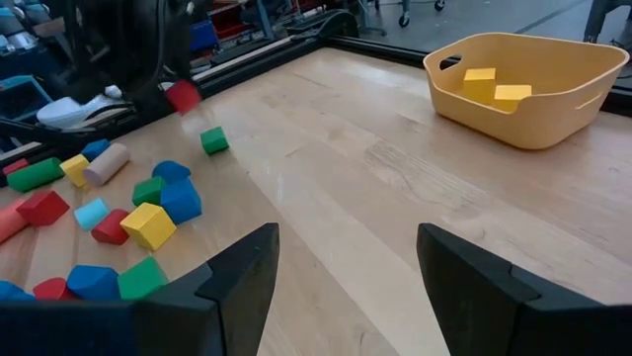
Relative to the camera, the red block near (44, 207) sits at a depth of 14.6 inches.
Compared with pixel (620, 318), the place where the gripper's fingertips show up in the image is higher.
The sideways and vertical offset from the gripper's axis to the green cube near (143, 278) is 5.7 inches to the left and 4.0 inches down.
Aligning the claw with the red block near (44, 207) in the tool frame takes 12.9 inches to the left and 4.1 inches down.
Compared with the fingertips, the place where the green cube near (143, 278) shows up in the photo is lower.
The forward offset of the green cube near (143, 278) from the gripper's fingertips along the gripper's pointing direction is 4.2 inches.
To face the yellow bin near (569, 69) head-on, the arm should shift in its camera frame up.
